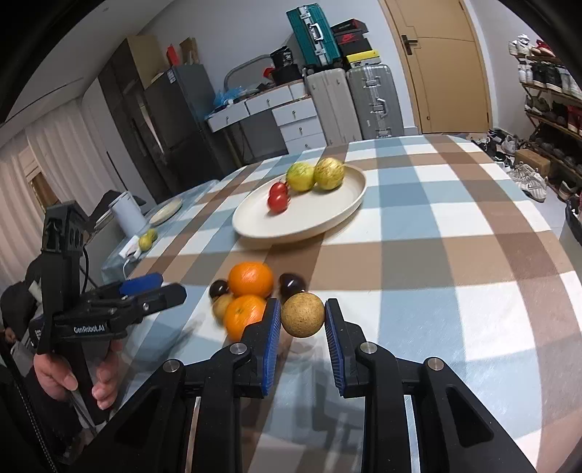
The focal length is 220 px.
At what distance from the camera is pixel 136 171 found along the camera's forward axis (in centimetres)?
258.1

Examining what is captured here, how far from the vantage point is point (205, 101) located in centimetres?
195.9

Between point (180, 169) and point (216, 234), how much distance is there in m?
2.668

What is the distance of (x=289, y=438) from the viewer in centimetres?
11.9

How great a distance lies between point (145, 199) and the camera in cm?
291.0

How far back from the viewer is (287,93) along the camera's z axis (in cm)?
164.3

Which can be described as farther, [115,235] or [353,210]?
[115,235]

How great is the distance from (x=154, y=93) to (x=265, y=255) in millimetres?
2870

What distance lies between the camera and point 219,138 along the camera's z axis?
221.0 cm

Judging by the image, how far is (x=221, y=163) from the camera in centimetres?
228.2

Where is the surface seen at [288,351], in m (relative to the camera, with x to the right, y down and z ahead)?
(-0.011, 0.086, 0.180)

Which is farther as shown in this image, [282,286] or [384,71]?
[384,71]

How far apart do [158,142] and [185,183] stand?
0.716 m

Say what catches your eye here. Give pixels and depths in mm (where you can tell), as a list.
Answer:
- side table [174, 222]
- small round brown fruit [303, 315]: 116 mm
- cream plate [327, 215]

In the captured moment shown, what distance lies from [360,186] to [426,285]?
7.89 inches

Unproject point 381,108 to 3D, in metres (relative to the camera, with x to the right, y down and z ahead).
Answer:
(0.682, -1.225, 1.531)

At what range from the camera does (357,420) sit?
0.118 metres

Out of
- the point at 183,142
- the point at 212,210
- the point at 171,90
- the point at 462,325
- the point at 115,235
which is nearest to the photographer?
the point at 462,325
